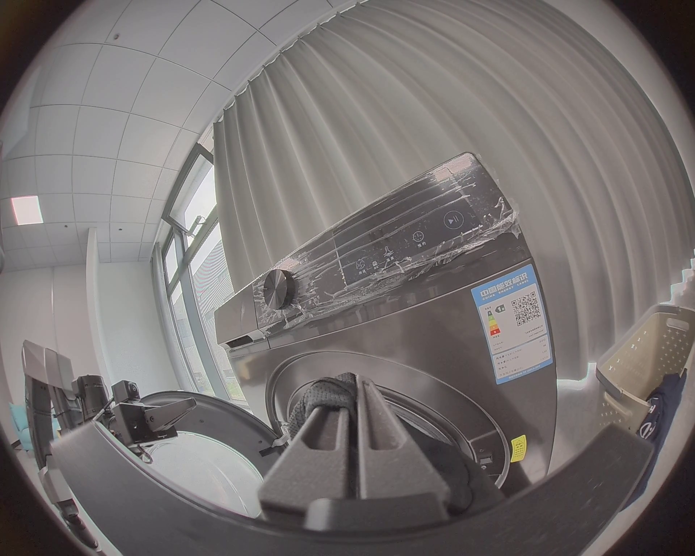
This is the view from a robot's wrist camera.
Q: From where this photo was taken, how far away is the spot at pixel (x=206, y=176)? A rough figure will do.
A: 180 centimetres
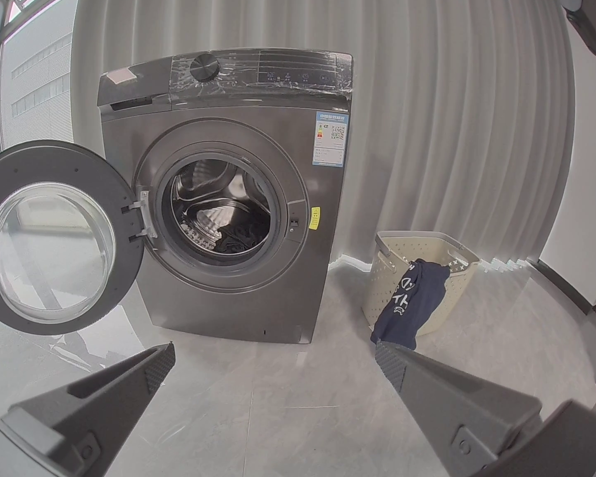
Q: From where this photo was taken, how far away is the spot at pixel (x=348, y=375)? A rough figure will do.
A: 63 centimetres
